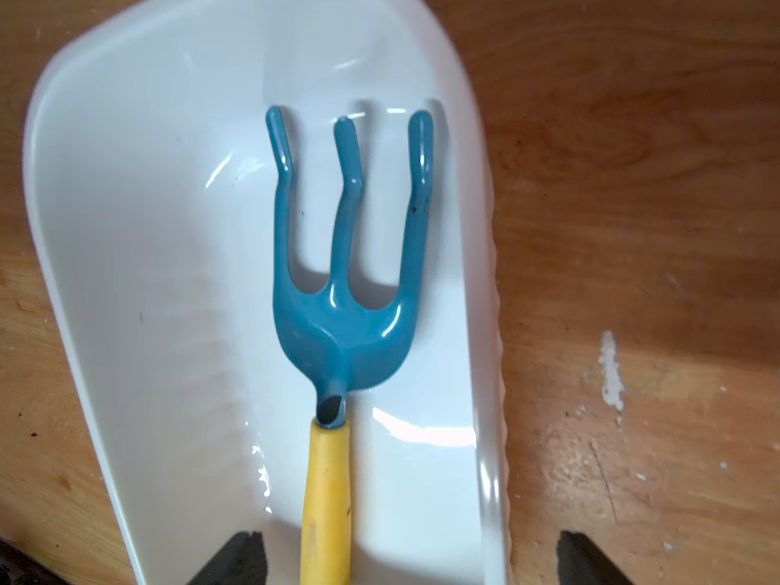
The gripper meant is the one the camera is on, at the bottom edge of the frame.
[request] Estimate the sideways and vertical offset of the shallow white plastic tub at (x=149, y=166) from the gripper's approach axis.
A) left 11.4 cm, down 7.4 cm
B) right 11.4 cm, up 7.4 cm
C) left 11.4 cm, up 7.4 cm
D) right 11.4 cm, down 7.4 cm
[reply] C)
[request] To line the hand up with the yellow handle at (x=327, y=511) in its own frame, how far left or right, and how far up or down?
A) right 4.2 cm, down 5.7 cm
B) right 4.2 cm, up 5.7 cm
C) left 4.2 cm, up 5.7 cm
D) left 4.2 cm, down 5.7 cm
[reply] D)
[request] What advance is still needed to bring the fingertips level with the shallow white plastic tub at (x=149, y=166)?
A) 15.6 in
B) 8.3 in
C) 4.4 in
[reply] C)
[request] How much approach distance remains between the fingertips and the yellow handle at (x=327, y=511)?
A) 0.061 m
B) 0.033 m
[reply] A)
